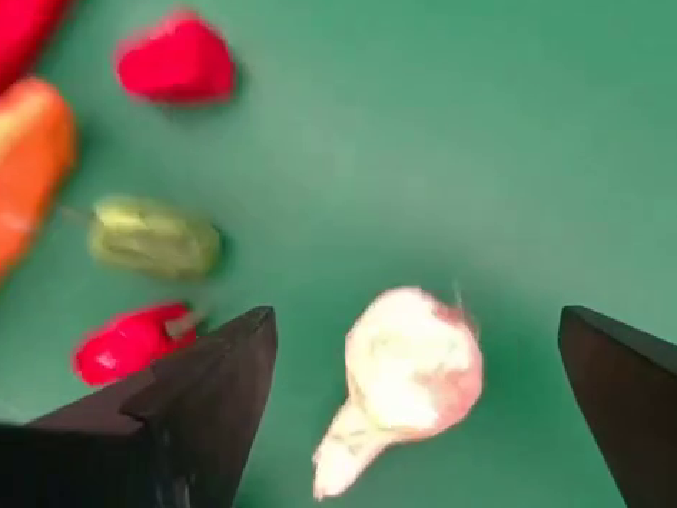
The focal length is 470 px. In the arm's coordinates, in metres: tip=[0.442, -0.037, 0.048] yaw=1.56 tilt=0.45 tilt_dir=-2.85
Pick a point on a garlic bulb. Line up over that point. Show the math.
Garlic bulb: at (408, 372)
Where the gripper would land: (423, 323)
Error right in the image: about -0.004 m
Error up in the image: about -0.012 m
Image right, in the arm's axes = (cos(yaw), sin(yaw)) = (cos(1.56), sin(1.56)) = (0.011, 1.000)
Image up, in the arm's axes = (-sin(yaw), cos(yaw)) = (-1.000, 0.011)
Move = error right * image right + error up * image up = -0.004 * (0.011, 1.000) + (-0.012) * (-1.000, 0.011) = (0.012, -0.004) m
Target = tip + move = (0.442, -0.037) + (0.012, -0.004) = (0.454, -0.041) m
Distance to move = sqrt(0.012^2 + (-0.004)^2) = 0.013 m
Lined up already (within 0.02 m)? 0.013 < 0.02, so yes
